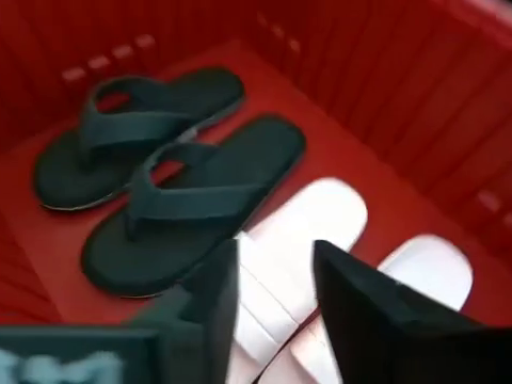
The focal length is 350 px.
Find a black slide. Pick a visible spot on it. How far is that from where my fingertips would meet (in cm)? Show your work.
Where the fingertips would meet: at (274, 253), depth: about 10.9 cm
Black slide: at (86, 163), depth: about 37.7 cm
Forward = object depth - fingertip depth = 37.7 - 10.9 = 26.8 cm
Right of the fingertips: about -18.0 cm
Down from the fingertips: about -5.3 cm
Straight-line distance = sqrt(forward^2 + right^2 + down^2) = sqrt(26.8^2 + (-18.0)^2 + (-5.3)^2) = 32.7 cm
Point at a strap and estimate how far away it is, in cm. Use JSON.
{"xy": [106, 128], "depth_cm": 35.8}
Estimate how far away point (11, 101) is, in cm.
36.8
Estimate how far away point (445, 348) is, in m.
0.047
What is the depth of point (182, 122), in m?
0.403
